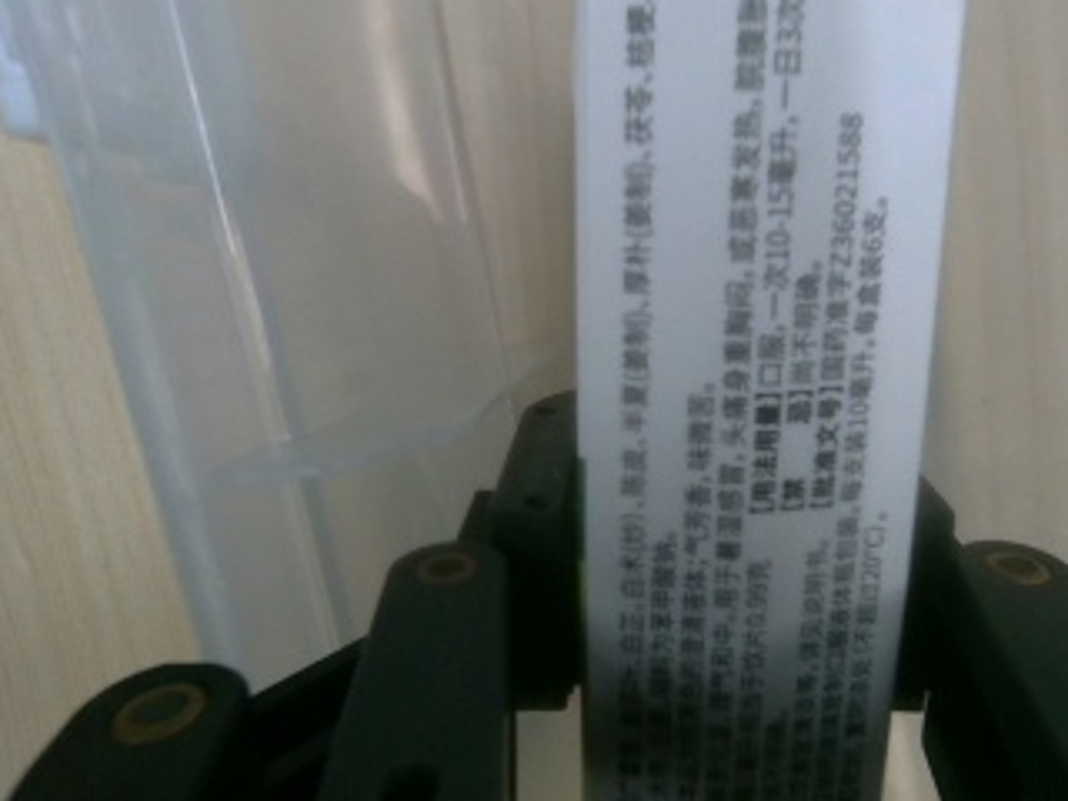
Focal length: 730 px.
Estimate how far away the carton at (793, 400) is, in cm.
6.4
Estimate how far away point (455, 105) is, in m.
0.149
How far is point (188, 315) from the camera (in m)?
0.159
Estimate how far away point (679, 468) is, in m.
0.064
